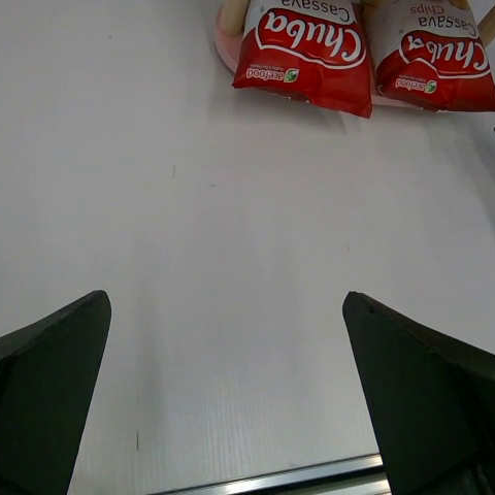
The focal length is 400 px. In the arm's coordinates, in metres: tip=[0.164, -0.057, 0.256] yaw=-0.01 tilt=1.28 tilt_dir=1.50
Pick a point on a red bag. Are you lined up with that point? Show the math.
Red bag: pixel (303, 48)
Spot straight below the gripper: (175, 375)
Gap right in the image: about 0.109 m
Gap up in the image: about 0.339 m
Image right, in the arm's axes = (cos(yaw), sin(yaw)) = (cos(-0.01), sin(-0.01)) = (1.000, -0.010)
Image up, in the arm's axes = (-sin(yaw), cos(yaw)) = (0.010, 1.000)
Move = gap right * image right + gap up * image up = 0.109 * (1.000, -0.010) + 0.339 * (0.010, 1.000) = (0.112, 0.338) m
Target = tip + move = (0.164, -0.057) + (0.112, 0.338) = (0.276, 0.281) m
Length of the move = sqrt(0.112^2 + 0.338^2) = 0.356 m
Lined up (within 0.02 m)? 0.356 >= 0.02, so no
